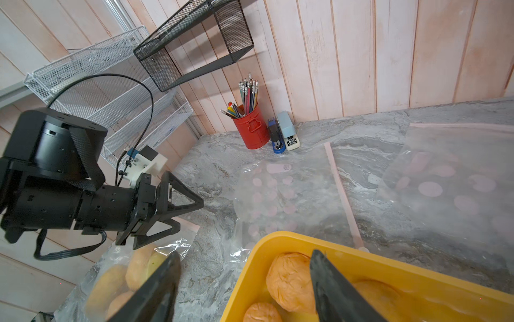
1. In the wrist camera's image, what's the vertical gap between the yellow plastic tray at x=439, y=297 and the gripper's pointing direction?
down 11.6 centimeters
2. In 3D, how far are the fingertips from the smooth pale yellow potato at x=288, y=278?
about 18.7 centimeters
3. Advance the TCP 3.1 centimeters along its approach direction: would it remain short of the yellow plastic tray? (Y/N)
Y
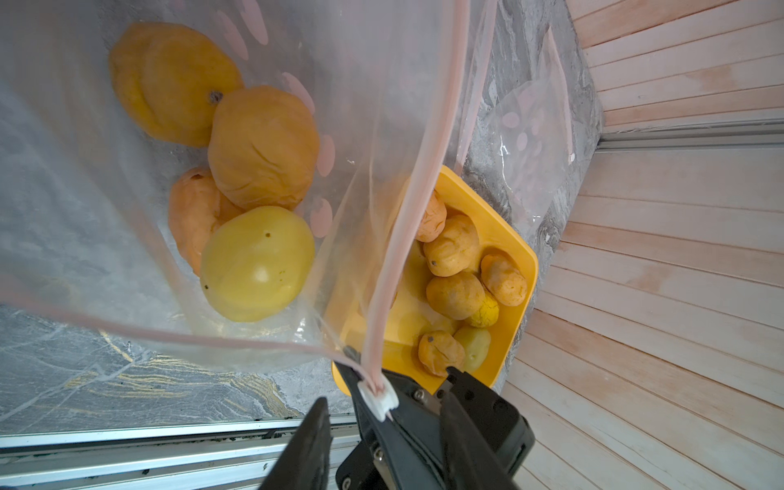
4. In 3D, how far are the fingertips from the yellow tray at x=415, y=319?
about 32.3 centimeters
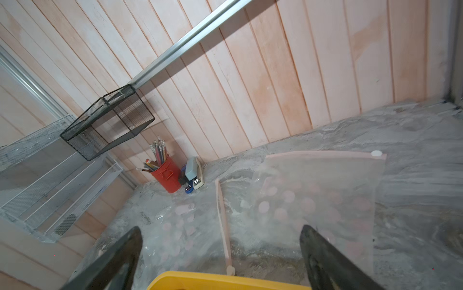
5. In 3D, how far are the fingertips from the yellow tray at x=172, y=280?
about 28.3 centimeters
